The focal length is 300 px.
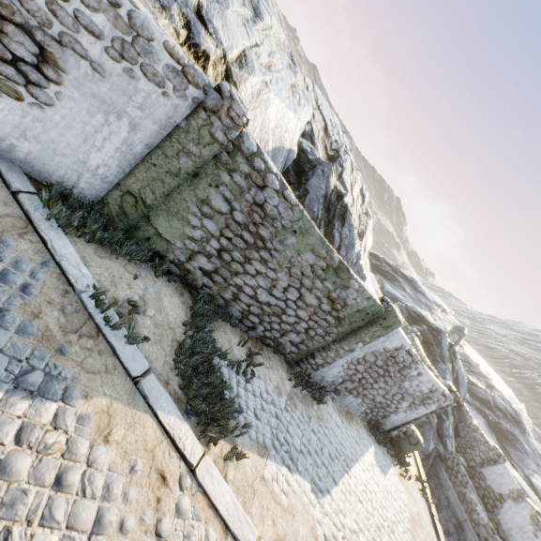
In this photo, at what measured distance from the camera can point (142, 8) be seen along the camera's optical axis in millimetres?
3556

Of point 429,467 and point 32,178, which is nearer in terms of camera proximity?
point 32,178

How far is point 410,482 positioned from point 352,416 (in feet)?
13.3

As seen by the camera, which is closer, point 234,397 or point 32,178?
point 32,178

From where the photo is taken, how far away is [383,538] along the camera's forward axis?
7.47 metres

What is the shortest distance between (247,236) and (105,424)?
3752 millimetres

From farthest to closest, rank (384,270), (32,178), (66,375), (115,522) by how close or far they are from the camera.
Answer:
(384,270) → (32,178) → (66,375) → (115,522)

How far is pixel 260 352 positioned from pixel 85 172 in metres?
5.37

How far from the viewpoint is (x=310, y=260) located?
21.3ft

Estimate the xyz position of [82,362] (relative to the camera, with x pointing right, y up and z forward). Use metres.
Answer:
(-2.31, -1.12, 3.66)

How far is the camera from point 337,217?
952 cm

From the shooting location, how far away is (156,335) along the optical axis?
495 centimetres

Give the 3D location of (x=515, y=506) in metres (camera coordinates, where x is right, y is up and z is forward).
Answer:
(12.68, -12.22, 16.22)

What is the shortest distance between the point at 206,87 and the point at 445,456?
23.0m

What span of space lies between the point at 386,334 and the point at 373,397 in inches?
133

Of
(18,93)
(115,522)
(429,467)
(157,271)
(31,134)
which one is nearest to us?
(115,522)

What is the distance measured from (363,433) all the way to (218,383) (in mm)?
7440

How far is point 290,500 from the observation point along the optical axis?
544 centimetres

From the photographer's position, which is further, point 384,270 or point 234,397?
point 384,270

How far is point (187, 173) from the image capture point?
16.2 ft

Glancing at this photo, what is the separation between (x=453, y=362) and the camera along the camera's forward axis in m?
20.9

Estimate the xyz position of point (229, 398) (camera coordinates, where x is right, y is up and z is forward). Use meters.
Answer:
(-0.77, -2.35, 5.61)

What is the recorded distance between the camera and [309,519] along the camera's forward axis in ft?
18.4
